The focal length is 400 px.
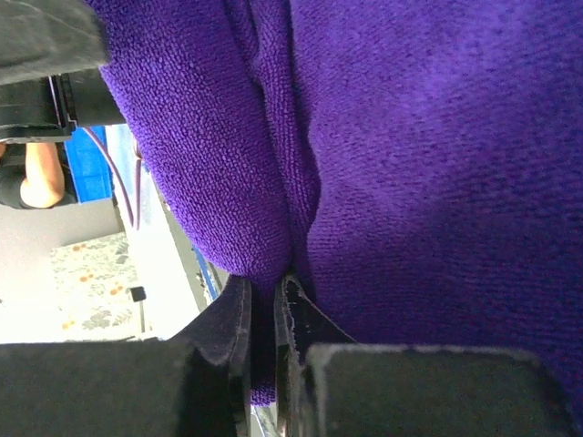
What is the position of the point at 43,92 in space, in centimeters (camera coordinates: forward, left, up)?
(31.9, 20.8, 10.6)

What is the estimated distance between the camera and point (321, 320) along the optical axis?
0.295ft

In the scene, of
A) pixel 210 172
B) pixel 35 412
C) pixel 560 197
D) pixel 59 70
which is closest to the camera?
pixel 35 412

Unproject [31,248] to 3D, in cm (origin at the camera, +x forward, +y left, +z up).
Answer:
(223.3, 153.9, -17.5)

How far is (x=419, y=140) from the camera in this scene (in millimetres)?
84

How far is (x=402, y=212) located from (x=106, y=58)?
82 mm

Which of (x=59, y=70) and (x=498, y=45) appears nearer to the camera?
(x=498, y=45)

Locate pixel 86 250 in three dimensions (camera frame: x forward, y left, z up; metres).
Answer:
(2.244, 1.207, -0.190)

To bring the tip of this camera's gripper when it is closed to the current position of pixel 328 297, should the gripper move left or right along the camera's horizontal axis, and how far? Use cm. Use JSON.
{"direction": "right", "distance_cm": 2.0}

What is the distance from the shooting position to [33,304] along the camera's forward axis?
2074 mm

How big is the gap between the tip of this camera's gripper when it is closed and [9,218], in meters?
2.761

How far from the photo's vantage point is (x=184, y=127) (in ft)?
0.371

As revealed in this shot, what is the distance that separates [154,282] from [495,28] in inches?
22.54

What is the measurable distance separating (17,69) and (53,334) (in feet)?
7.631

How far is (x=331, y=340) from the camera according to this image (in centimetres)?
8.0

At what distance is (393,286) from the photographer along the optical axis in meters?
0.098

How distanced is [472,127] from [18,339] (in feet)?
8.256

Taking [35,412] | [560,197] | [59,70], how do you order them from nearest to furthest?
[35,412]
[560,197]
[59,70]

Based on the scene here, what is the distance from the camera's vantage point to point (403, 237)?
9.3cm

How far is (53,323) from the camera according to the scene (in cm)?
201.7

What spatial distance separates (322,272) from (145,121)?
0.226 ft

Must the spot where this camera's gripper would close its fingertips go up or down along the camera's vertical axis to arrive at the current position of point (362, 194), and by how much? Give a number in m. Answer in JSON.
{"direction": "up", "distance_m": 0.025}

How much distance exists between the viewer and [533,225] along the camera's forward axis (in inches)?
2.66

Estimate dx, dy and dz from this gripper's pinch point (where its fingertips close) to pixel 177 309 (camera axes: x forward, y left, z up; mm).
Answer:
(288, 119, -83)

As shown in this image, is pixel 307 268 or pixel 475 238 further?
pixel 307 268

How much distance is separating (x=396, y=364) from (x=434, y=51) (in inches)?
2.60
